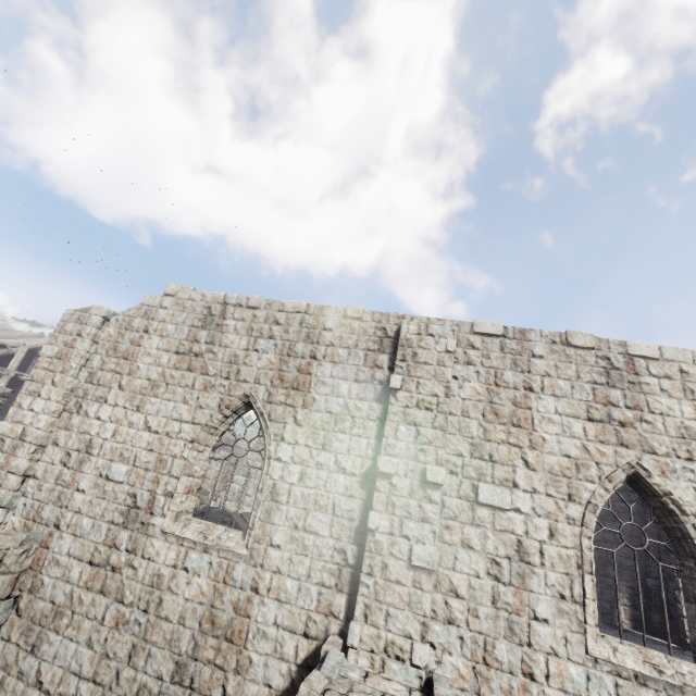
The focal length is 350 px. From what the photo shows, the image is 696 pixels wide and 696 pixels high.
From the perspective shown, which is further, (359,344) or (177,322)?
(177,322)

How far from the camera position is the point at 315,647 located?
6.33 m

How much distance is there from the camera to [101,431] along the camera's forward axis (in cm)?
878

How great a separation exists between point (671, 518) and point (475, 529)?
142 inches

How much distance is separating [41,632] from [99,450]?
360 centimetres

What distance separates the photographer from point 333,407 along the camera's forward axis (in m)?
8.12

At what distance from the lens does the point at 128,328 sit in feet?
32.6

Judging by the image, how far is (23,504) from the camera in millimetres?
8297

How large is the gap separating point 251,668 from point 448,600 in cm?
380

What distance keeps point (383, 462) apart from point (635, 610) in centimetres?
1421

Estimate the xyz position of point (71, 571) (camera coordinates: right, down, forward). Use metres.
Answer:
(-6.02, 4.86, 7.57)

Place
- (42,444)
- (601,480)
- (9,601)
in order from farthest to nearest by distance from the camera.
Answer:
(42,444)
(9,601)
(601,480)

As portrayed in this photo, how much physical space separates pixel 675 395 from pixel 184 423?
10.9 metres

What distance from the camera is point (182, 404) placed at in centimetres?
880

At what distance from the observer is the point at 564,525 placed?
652 cm

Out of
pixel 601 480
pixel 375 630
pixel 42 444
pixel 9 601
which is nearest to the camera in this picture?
pixel 375 630

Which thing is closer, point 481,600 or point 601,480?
point 481,600

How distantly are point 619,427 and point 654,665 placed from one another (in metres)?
3.83

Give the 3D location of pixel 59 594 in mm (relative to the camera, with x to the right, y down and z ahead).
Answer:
(-6155, 5251, 7418)

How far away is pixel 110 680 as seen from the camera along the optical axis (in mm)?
6570

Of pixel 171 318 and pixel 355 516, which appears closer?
pixel 355 516

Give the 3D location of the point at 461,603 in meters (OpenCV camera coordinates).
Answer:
(2.04, 4.58, 6.25)

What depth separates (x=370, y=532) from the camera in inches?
263
